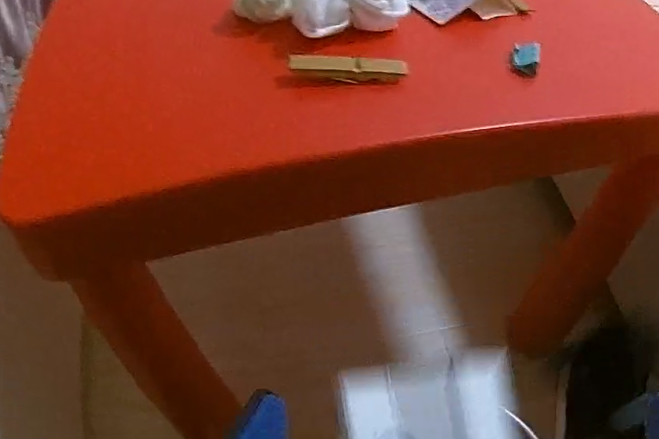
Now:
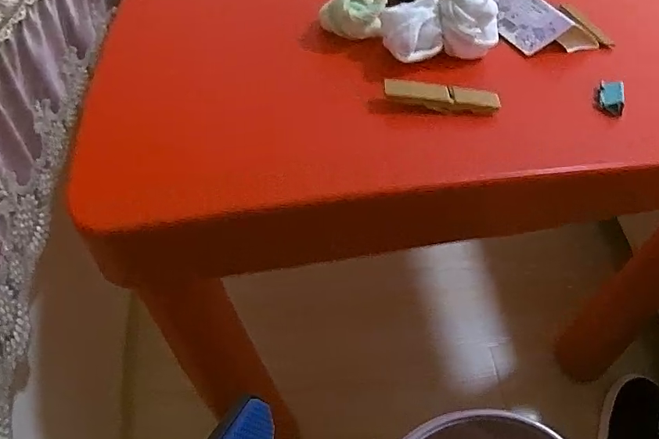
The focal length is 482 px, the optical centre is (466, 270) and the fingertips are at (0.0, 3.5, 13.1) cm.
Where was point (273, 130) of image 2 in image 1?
[185, 112]
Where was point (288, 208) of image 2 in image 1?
[195, 183]
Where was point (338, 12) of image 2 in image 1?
out of view
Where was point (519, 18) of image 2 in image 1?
out of view
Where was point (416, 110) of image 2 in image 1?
[324, 82]
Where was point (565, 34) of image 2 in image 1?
[478, 1]
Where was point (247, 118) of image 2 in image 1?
[161, 104]
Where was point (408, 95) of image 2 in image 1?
[314, 68]
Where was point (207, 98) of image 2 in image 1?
[125, 89]
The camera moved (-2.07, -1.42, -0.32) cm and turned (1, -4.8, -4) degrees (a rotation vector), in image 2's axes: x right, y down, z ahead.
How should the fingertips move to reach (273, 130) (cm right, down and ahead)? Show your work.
Match in image 1: (185, 112)
Lens distortion: too large to triangulate
Estimated depth ≈ 20.6 cm
Right of the camera ≈ -9.0 cm
Down from the camera ≈ -6.5 cm
From the fingertips = (right, down, depth) - fingertips = (-9.0, -6.5, 20.6) - (0.0, 3.5, 13.1) = (-9.0, -10.0, 7.5) cm
Between the fingers? no
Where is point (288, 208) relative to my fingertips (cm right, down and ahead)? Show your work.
Match in image 1: (195, 183)
Lens distortion: too large to triangulate
Estimated depth ≈ 18.8 cm
Right of the camera ≈ -7.3 cm
Down from the camera ≈ -2.5 cm
From the fingertips = (right, down, depth) - fingertips = (-7.3, -2.5, 18.8) - (0.0, 3.5, 13.1) = (-7.3, -6.0, 5.7) cm
Between the fingers? no
